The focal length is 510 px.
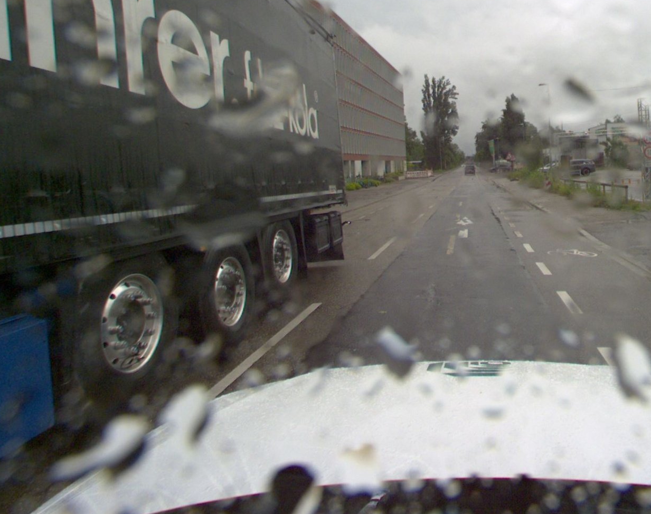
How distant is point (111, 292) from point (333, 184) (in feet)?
16.8

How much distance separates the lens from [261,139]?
503 centimetres

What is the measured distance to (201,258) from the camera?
4185mm

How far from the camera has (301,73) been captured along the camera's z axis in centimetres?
687

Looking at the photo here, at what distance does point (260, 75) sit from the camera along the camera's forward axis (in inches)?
215

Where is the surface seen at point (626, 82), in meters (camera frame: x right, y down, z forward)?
(9.61, -5.41, 14.27)

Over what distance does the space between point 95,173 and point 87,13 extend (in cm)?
94

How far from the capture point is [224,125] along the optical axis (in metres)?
4.56

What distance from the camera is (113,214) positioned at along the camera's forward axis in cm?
337

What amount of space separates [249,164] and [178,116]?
1.39 m

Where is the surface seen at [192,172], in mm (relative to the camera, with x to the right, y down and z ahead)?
(-905, -602, 3956)

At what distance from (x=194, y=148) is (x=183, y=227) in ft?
2.03

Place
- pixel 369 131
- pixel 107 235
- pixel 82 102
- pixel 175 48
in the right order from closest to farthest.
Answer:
pixel 82 102
pixel 107 235
pixel 175 48
pixel 369 131

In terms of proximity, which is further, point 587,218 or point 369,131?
point 369,131

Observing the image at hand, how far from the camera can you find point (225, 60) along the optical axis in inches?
186

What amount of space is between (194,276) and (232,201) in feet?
2.47

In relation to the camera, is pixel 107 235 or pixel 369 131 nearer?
pixel 107 235

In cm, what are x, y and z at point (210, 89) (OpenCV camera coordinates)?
(-94, -138, 451)

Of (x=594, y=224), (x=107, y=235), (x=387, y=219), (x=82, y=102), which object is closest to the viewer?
(x=82, y=102)

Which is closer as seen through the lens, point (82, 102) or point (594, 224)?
point (82, 102)

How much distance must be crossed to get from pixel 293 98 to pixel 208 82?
2081 millimetres

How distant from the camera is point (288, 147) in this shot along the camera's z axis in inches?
219

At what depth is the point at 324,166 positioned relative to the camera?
7755mm
